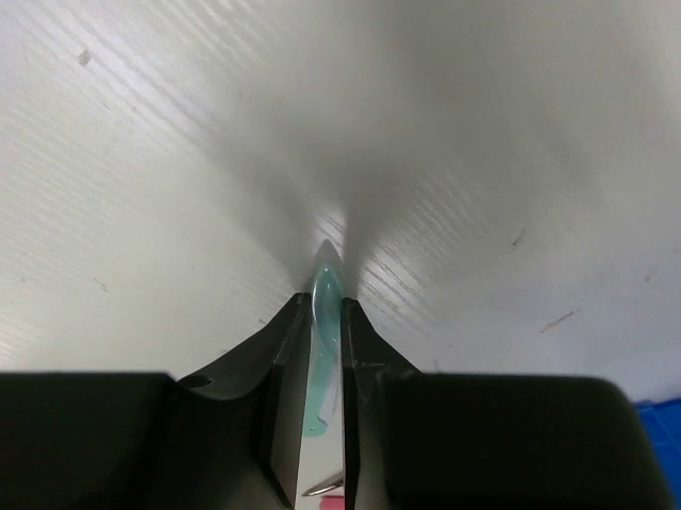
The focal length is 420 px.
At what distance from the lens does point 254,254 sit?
0.142 metres

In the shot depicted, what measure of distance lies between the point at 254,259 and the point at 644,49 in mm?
122

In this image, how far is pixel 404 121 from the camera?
0.112 m

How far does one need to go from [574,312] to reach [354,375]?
0.377ft

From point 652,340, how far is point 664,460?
55mm

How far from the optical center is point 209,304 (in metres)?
0.158

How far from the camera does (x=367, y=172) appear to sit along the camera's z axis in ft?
0.399

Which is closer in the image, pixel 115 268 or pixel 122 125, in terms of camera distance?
pixel 122 125

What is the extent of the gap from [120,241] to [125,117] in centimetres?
4.5

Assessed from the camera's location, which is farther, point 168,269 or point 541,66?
point 168,269

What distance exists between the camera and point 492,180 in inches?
4.80

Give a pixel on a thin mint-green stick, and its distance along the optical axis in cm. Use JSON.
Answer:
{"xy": [325, 289], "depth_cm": 15.0}

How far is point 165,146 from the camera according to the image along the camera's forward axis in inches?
4.63

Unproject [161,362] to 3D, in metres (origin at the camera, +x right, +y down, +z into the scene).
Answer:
(-0.078, 0.045, 0.181)

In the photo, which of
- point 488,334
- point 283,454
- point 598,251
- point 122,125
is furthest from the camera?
point 488,334

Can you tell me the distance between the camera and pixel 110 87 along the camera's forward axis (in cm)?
10.7

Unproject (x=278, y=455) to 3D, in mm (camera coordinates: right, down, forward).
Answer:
(-12, 39, 83)

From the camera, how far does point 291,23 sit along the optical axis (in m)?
0.097
